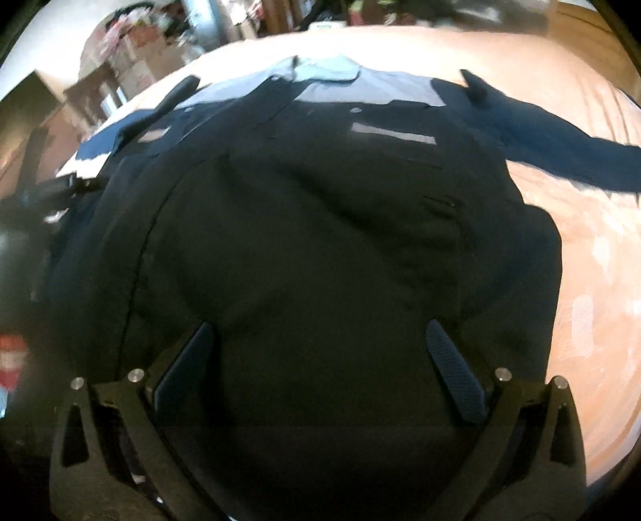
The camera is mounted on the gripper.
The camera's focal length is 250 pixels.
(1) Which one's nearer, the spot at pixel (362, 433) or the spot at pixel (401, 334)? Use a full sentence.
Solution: Looking at the spot at pixel (362, 433) and the spot at pixel (401, 334), the camera sits closer to the spot at pixel (362, 433).
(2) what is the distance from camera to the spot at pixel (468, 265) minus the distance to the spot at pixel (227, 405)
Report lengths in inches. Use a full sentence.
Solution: The additional distance from the camera to the spot at pixel (468, 265), beyond the spot at pixel (227, 405), is 1.0 in.
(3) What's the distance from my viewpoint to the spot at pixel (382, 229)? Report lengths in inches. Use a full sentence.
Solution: The image puts the spot at pixel (382, 229) at a depth of 4.9 in.
